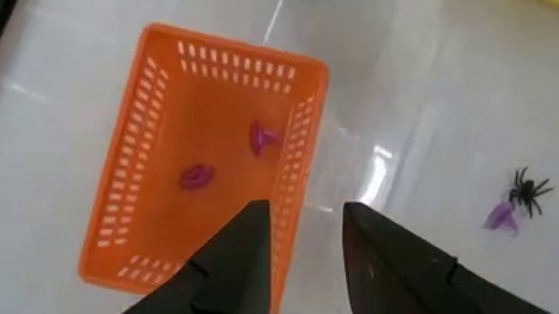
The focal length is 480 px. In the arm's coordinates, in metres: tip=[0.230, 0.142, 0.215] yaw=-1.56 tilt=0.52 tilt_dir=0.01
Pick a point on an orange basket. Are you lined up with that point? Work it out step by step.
Orange basket: pixel (212, 84)
Spot straight below the gripper: (284, 223)
Gap right in the image ≈ -0.047 m
Gap up in the image ≈ 0.095 m
Image right, in the arm's axes = (cos(yaw), sin(yaw)) = (cos(-1.56), sin(-1.56)) = (0.011, -1.000)
Image up, in the arm's axes = (-sin(yaw), cos(yaw)) = (1.000, 0.011)
Move = gap right × image right + gap up × image up = -0.047 × (0.011, -1.000) + 0.095 × (1.000, 0.011) = (0.094, 0.048) m
Goal = tip + move = (0.230, 0.142) + (0.094, 0.048) = (0.324, 0.190) m
Length of the move = √(0.094² + 0.048²) = 0.106 m
Lined up (within 0.02 m)? 0.106 ≥ 0.02, so no
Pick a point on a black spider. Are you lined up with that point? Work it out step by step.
Black spider: pixel (526, 191)
Spot straight below the gripper: (284, 223)
Gap right in the image ≈ 0.171 m
Gap up in the image ≈ 0.020 m
Image right, in the arm's axes = (cos(yaw), sin(yaw)) = (cos(-1.56), sin(-1.56)) = (0.011, -1.000)
Image up, in the arm's axes = (-sin(yaw), cos(yaw)) = (1.000, 0.011)
Move = gap right × image right + gap up × image up = 0.171 × (0.011, -1.000) + 0.020 × (1.000, 0.011) = (0.022, -0.171) m
Goal = tip + move = (0.230, 0.142) + (0.022, -0.171) = (0.252, -0.029) m
Length of the move = √(0.022² + (-0.171)²) = 0.172 m
Lined up (within 0.02 m)? 0.172 ≥ 0.02, so no
